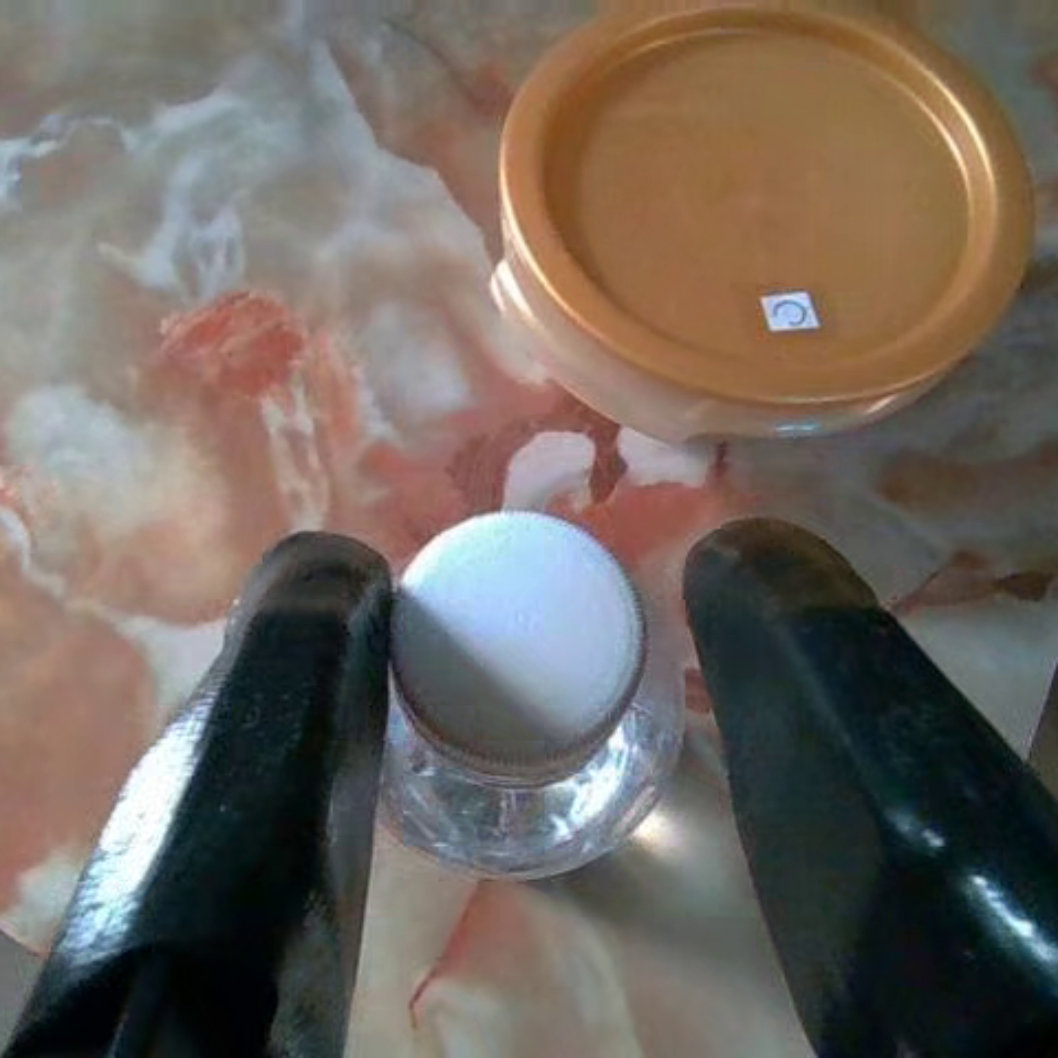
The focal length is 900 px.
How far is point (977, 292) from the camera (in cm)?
19.6
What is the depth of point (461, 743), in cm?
9.5
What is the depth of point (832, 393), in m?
0.19
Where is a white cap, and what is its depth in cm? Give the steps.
Position in the image: (514, 627)
Edges: (519, 512), (519, 776)
Span in the image = 776 − 512 = 264 px
True span ≈ 2.9 cm
Depth = focal length × true span / span in the image = 900 × 2.9 / 264 = 9.9 cm
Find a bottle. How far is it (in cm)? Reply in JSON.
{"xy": [530, 759], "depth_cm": 9.4}
